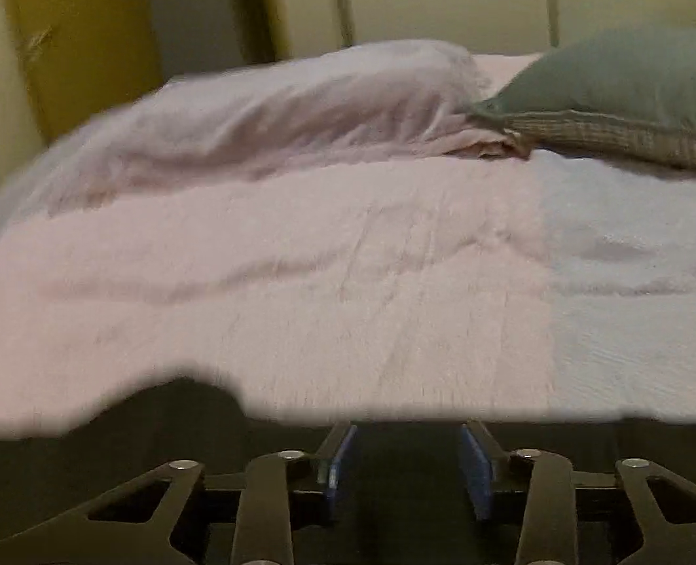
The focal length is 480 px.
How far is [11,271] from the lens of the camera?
56.6cm

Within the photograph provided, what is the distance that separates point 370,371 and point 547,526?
0.23 m

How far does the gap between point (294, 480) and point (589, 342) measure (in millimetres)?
243

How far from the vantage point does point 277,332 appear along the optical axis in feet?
1.17

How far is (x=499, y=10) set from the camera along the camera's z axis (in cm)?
163.8

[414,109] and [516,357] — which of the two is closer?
[516,357]

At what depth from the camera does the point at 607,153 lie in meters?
0.49

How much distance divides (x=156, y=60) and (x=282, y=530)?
2.44 metres

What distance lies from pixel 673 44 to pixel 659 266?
0.34 meters

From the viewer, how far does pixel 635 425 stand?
152 mm

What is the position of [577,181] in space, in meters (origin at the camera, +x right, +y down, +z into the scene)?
(0.233, -0.107, 0.455)

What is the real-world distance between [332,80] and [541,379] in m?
0.53

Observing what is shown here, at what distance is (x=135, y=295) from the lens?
0.46 metres

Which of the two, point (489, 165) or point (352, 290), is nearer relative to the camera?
point (352, 290)

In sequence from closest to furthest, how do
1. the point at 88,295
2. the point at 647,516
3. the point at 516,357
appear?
the point at 647,516
the point at 516,357
the point at 88,295

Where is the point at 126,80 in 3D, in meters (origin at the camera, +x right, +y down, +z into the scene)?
(-1.013, -0.915, 1.902)

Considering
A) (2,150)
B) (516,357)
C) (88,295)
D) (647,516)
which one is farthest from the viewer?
(2,150)

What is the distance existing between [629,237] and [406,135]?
0.33 metres

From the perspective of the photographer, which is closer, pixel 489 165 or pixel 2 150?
pixel 489 165

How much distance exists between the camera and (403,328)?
33.1 centimetres

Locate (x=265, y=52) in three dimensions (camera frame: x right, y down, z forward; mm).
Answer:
(-540, -1439, 2790)

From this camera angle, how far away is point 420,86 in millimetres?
604

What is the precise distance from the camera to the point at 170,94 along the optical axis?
0.78 m
